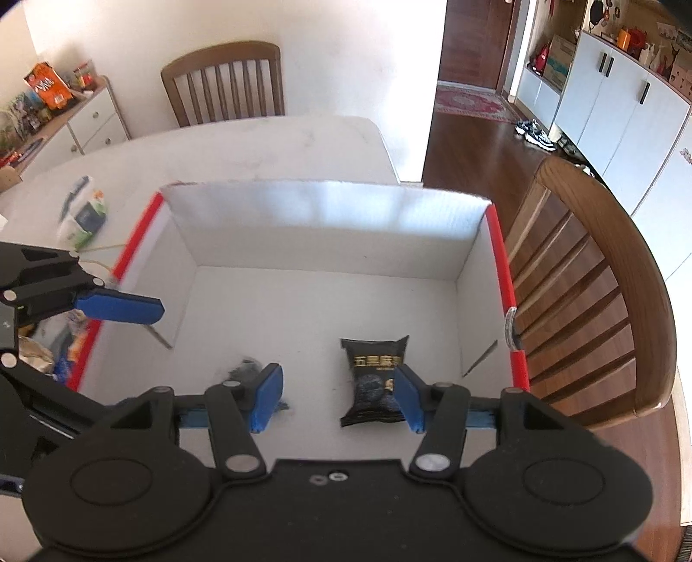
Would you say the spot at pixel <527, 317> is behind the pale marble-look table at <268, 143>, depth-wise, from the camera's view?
Yes.
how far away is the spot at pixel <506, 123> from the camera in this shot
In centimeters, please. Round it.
I'd estimate 197 cm.
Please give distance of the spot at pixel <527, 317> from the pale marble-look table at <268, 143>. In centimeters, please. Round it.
About 59 cm, straight-line.
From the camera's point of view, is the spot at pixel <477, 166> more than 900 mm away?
Yes.
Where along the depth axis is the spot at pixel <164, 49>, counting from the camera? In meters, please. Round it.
Somewhere near 0.78 m.
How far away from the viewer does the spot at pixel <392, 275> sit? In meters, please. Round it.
Close to 0.31 m.
